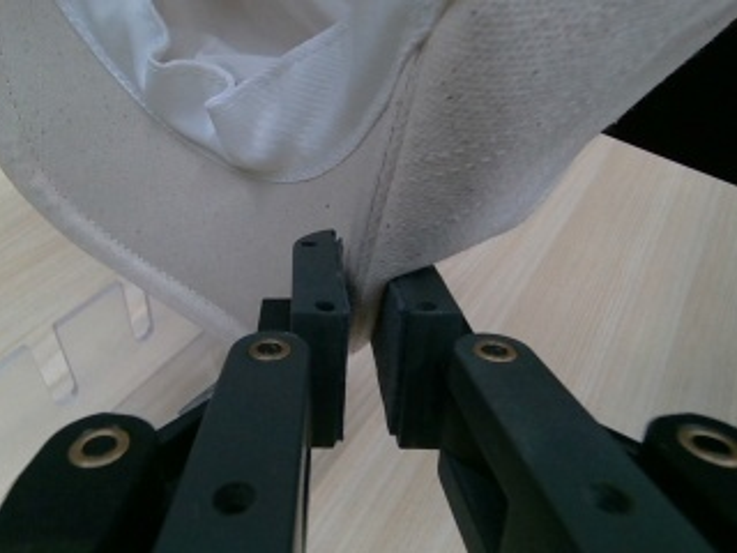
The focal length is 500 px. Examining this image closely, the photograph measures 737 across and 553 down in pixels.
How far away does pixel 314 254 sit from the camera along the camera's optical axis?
10.4 centimetres

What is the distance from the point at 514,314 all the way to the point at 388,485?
0.125m

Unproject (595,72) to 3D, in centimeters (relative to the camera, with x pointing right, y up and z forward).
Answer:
(3.2, 2.9, 7.4)

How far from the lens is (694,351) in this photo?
11.51 inches

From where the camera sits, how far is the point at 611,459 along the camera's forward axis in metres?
0.058

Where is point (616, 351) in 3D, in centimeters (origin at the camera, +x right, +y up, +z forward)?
(13.4, -4.1, 28.4)

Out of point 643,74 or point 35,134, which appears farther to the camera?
point 35,134

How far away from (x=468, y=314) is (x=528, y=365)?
212 millimetres

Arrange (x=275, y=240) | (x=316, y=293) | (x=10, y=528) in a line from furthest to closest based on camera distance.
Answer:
(x=275, y=240), (x=316, y=293), (x=10, y=528)

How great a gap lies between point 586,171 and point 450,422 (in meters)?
0.366

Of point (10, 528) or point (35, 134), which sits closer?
point (10, 528)

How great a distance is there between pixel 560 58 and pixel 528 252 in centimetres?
26.8

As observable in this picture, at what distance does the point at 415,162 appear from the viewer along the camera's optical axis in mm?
80

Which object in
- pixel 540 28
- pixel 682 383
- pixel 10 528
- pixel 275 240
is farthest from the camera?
pixel 682 383

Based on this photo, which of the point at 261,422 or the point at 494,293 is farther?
the point at 494,293

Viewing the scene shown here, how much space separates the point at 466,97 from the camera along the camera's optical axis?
0.073 metres

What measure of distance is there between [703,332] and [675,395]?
0.181 ft

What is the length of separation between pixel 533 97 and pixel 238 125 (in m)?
0.087

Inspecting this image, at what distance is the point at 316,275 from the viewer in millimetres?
95

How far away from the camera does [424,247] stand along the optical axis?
94mm

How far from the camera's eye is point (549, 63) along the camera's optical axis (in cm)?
7.1

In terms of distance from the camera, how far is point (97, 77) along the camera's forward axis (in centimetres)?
15.5

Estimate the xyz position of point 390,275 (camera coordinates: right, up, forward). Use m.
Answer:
(0.004, 0.000, 0.097)
